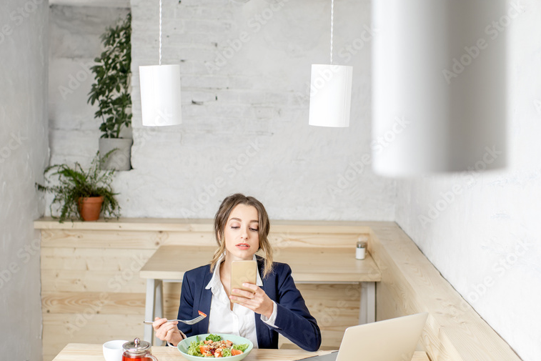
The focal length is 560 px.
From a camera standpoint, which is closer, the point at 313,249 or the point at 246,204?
the point at 246,204

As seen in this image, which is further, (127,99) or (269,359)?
(127,99)

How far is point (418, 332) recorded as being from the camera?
5.37 ft

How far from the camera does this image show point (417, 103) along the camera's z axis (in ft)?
2.72

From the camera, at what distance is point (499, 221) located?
1.67 meters

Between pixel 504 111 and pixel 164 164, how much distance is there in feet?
9.54

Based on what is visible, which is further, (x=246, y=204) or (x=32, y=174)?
(x=32, y=174)

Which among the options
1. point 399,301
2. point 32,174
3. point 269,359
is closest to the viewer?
point 269,359

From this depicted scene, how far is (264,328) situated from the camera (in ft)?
6.68

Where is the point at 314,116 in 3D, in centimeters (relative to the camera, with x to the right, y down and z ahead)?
(14, -20, 175)

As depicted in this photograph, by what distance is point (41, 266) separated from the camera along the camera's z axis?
3.54 m

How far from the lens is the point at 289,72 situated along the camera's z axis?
3.53m

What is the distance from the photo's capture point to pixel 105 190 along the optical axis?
3.58 m

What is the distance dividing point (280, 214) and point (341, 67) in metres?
2.01

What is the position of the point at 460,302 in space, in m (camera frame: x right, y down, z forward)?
(0.66, 0.43, 1.93)

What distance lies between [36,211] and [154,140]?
0.84m

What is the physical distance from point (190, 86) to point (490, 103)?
2828 millimetres

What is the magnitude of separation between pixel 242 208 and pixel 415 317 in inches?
30.0

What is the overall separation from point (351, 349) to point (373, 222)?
2.12 metres

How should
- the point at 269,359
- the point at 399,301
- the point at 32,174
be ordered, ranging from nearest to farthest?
the point at 269,359
the point at 399,301
the point at 32,174

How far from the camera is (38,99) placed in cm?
345

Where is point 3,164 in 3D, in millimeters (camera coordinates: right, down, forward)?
(-1423, -84, 3025)

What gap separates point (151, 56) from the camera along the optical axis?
3530mm
